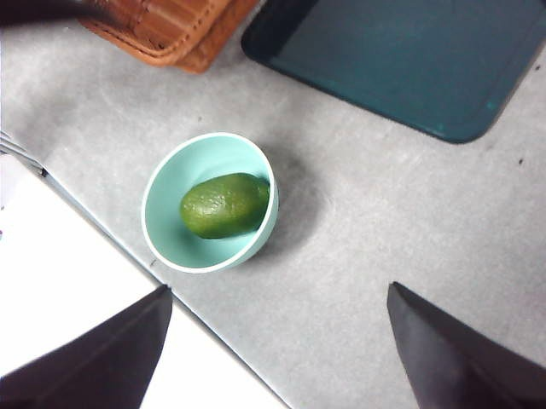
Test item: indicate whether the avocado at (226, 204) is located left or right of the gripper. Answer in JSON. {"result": "left"}
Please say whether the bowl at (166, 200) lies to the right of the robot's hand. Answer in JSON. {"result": false}
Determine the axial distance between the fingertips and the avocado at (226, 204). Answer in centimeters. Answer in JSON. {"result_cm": 18.2}
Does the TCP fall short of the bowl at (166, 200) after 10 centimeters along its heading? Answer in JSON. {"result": true}
